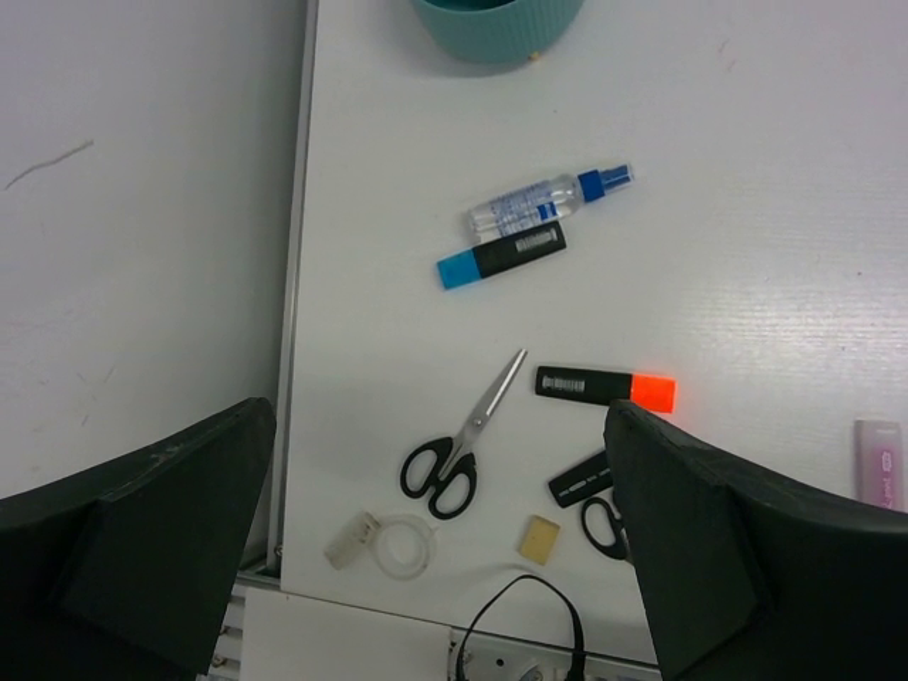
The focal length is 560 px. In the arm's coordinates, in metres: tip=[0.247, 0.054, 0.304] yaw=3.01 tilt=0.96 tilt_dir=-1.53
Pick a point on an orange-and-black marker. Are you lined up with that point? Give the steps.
Orange-and-black marker: at (588, 386)
Spot straight below the gripper: (545, 388)
Error right in the picture ~ 0.033 m
Error up in the picture ~ 0.001 m
Picture right, in the arm's axes = (cos(yaw), sin(yaw)) = (cos(3.01), sin(3.01)) = (-0.991, 0.131)
Picture up, in the arm's axes = (-sin(yaw), cos(yaw)) = (-0.131, -0.991)
Move = error right * picture right + error up * picture up = 0.033 * (-0.991, 0.131) + 0.001 * (-0.131, -0.991) = (-0.033, 0.003) m
Target = tip + move = (0.247, 0.054) + (-0.033, 0.003) = (0.214, 0.057) m
Length of the move = sqrt((-0.033)**2 + 0.003**2) = 0.033 m
Lined up (within 0.02 m)? 0.033 >= 0.02, so no
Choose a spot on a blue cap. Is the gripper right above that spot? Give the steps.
Blue cap: at (458, 270)
Spot straight below the gripper: (545, 388)
Error right in the picture ~ -0.067 m
Error up in the picture ~ 0.097 m
Picture right, in the arm's axes = (cos(yaw), sin(yaw)) = (cos(3.01), sin(3.01)) = (-0.991, 0.131)
Picture up, in the arm's axes = (-sin(yaw), cos(yaw)) = (-0.131, -0.991)
Move = error right * picture right + error up * picture up = -0.067 * (-0.991, 0.131) + 0.097 * (-0.131, -0.991) = (0.054, -0.105) m
Target = tip + move = (0.247, 0.054) + (0.054, -0.105) = (0.301, -0.051) m
Length of the move = sqrt(0.054**2 + (-0.105)**2) = 0.118 m
Lined up (within 0.02 m)? 0.118 >= 0.02, so no
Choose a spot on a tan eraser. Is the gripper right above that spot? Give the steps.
Tan eraser: at (541, 535)
Spot straight below the gripper: (545, 388)
Error right in the picture ~ -0.005 m
Error up in the picture ~ -0.115 m
Picture right, in the arm's axes = (cos(yaw), sin(yaw)) = (cos(3.01), sin(3.01)) = (-0.991, 0.131)
Picture up, in the arm's axes = (-sin(yaw), cos(yaw)) = (-0.131, -0.991)
Move = error right * picture right + error up * picture up = -0.005 * (-0.991, 0.131) + (-0.115) * (-0.131, -0.991) = (0.020, 0.113) m
Target = tip + move = (0.247, 0.054) + (0.020, 0.113) = (0.267, 0.167) m
Length of the move = sqrt(0.020**2 + 0.113**2) = 0.115 m
Lined up (within 0.02 m)? 0.115 >= 0.02, so no
